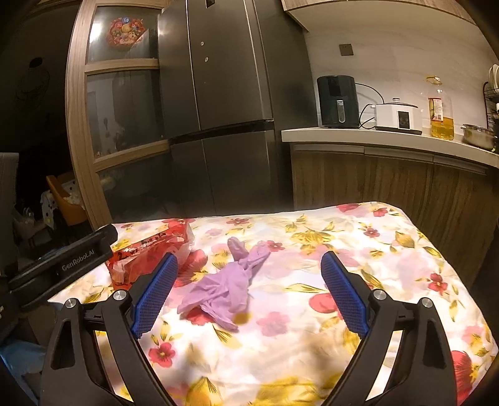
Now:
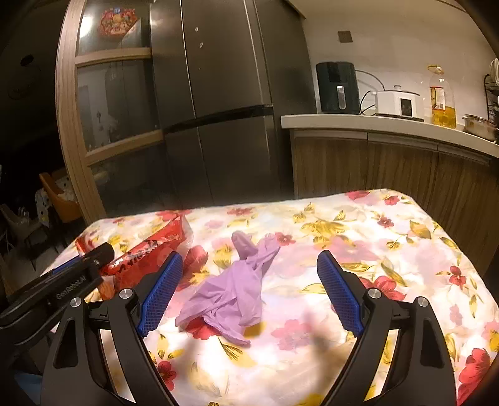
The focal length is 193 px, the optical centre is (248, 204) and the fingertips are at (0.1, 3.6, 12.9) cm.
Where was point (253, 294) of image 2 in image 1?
[241, 287]
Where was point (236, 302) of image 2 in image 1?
[228, 295]
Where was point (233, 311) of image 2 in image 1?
[225, 302]
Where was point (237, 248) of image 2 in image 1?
[231, 252]
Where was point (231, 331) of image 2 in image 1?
[223, 317]
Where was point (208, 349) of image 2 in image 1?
[203, 333]
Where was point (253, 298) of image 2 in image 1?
[241, 290]
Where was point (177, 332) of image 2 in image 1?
[178, 319]
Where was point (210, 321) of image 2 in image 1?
[206, 309]
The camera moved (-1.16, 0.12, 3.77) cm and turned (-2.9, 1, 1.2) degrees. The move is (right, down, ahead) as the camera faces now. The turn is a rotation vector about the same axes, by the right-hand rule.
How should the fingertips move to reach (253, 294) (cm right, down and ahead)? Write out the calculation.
Same point in image 1: (241, 287)
Lens distortion: small
With the camera's turn undone = (241, 287) rotated by (2.9, -1, -1.2) degrees = (239, 276)
Disparity in y = 276 − 294 = -18 px
Pixels from centre = 276 − 204 = 72 px
Depth = (focal length × move down − pixels from centre × move ahead) ÷ disparity = (193 × 0.12 − 72 × 3.77) ÷ (-18) = (23.16 − 271.44) ÷ (-18) = -248.28 ÷ (-18) = 13.8 cm
Right of the camera ≈ 0.4 cm
Down from the camera ≈ 7.0 cm
Offset = (right, down, depth) − fingertips = (0.4, 7.0, 13.8) − (0.1, 3.6, 12.9) = (0.3, 3.4, 0.9) cm
Would closing now pinch that exact spot? no
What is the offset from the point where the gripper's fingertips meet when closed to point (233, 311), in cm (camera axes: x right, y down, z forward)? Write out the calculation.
Same point in image 1: (225, 302)
Lens distortion: too large to triangulate
Depth ≈ 13.8 cm
Right of the camera ≈ -1.2 cm
Down from the camera ≈ 8.6 cm
Offset = (right, down, depth) − fingertips = (-1.2, 8.6, 13.8) − (0.1, 3.6, 12.9) = (-1.3, 5.0, 0.9) cm
Would closing now pinch that exact spot? no
